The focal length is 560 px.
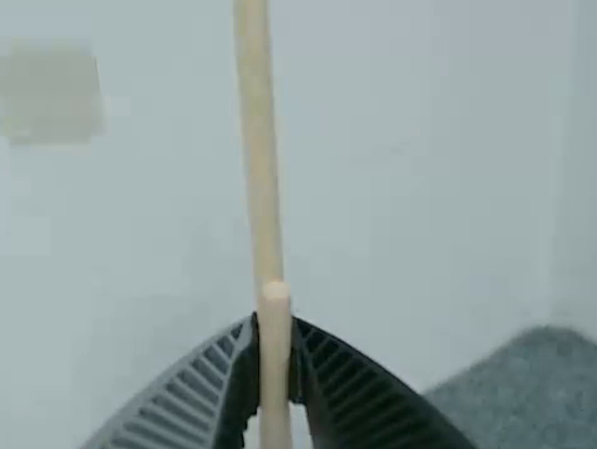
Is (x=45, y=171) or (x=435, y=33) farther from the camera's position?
(x=435, y=33)

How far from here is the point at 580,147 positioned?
0.62 metres

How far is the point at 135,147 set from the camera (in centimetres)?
37.9

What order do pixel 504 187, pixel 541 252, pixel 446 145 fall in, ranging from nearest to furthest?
pixel 446 145, pixel 504 187, pixel 541 252

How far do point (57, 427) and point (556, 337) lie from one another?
581 millimetres

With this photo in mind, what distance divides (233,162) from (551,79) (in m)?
0.39

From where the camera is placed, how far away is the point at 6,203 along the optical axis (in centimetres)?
34.1

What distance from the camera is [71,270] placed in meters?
0.37

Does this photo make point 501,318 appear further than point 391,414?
Yes

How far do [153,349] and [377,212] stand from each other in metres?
0.23

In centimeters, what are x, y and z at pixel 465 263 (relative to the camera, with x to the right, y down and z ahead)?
(18.0, 4.2, 60.3)

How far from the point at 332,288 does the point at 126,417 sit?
1.362ft

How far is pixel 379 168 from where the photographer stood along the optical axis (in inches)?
19.89

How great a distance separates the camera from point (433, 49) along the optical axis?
20.16 inches

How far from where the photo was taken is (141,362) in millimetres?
410

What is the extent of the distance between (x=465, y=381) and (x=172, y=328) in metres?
0.37

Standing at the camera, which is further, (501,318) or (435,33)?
(501,318)

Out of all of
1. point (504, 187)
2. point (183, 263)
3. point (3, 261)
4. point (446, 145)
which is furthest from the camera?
point (504, 187)

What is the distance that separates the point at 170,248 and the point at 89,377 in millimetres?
103

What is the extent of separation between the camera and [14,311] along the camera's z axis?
35.4 centimetres

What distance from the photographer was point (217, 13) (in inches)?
15.42

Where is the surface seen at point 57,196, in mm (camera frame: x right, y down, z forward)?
(-151, -17, 357)

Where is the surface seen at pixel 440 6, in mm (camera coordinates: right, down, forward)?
(127, -194, 506)
